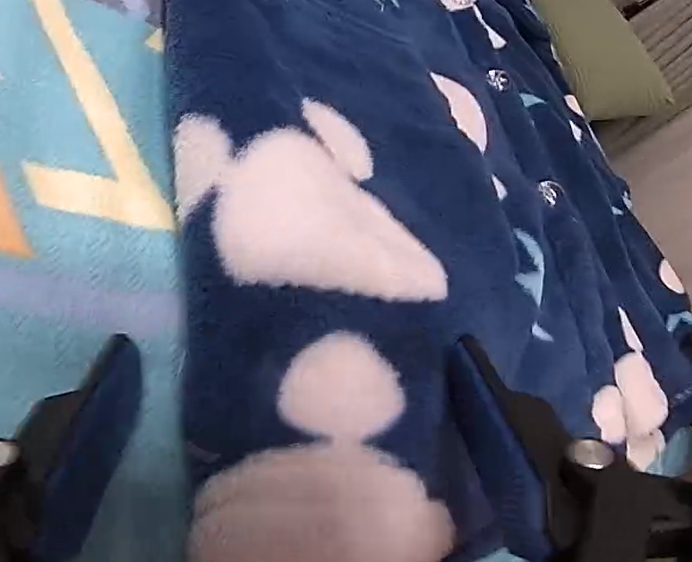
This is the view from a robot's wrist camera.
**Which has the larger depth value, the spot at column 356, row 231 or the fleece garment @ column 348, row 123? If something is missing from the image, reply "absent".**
the fleece garment @ column 348, row 123

